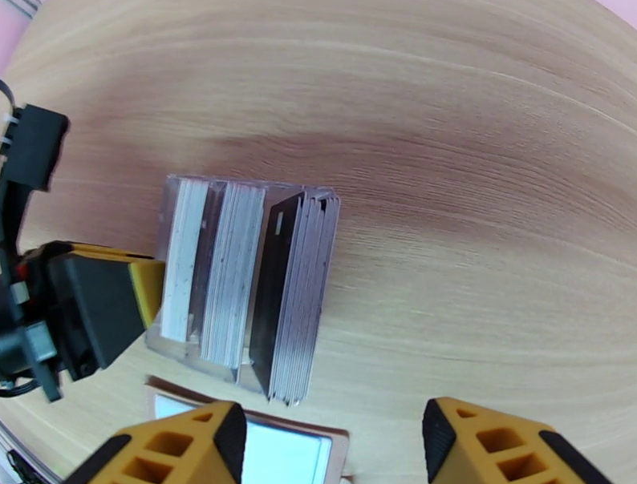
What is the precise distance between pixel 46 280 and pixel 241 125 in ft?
0.534

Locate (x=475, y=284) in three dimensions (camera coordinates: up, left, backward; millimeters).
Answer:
(-27, -102, -201)

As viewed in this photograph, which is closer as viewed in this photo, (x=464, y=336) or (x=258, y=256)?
(x=258, y=256)

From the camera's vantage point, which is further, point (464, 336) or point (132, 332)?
point (464, 336)

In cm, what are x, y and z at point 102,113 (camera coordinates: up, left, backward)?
(11.8, 19.8, -23.9)

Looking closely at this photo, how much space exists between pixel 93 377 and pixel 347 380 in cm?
22.3

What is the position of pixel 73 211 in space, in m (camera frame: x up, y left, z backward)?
(0.029, 0.219, -0.236)

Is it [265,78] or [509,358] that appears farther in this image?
[265,78]

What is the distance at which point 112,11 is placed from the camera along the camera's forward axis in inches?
9.88

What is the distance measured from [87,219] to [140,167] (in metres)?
0.070

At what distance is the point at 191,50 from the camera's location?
0.760 feet

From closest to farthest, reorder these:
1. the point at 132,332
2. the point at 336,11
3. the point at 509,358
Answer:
the point at 132,332 → the point at 509,358 → the point at 336,11

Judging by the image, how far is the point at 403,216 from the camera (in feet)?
0.684

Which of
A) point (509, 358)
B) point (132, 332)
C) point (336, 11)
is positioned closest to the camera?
point (132, 332)

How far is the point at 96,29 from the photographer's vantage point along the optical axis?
0.826ft

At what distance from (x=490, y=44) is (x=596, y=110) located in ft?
0.373

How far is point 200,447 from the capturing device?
0.062m

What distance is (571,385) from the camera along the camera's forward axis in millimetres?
187

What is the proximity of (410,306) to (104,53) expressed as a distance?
36.8cm

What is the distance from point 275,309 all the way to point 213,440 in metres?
0.074

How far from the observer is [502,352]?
0.196m

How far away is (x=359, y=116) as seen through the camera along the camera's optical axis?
21.4cm

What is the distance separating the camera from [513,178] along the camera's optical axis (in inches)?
7.94
